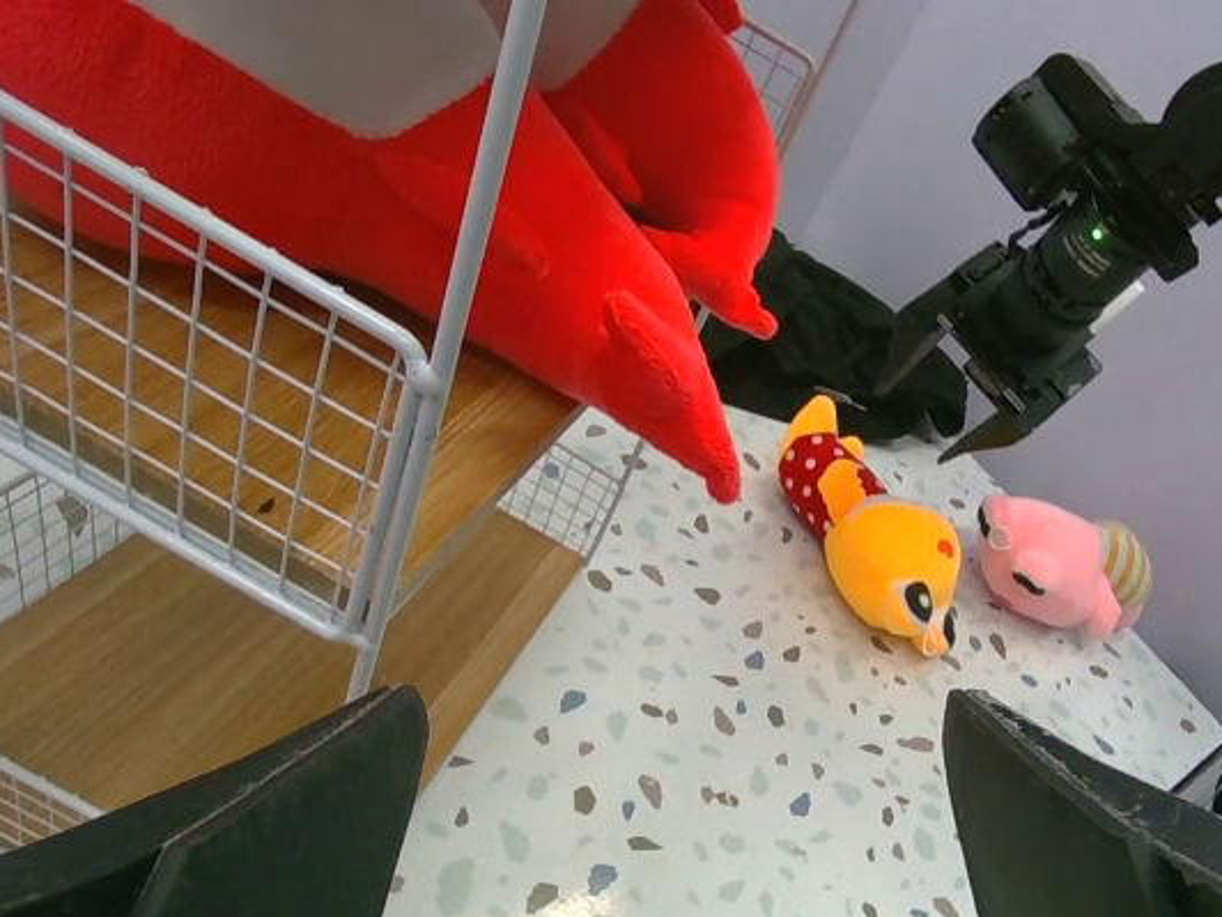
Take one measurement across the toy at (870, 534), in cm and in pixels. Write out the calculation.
Actual size ≈ 18.5 cm
Endpoints: (783, 444), (954, 621)
Size in the image = √((954 - 783)² + (621 - 444)²) = 246 px
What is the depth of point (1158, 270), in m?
0.480
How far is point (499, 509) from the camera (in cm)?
56.0
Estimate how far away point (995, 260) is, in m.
0.563
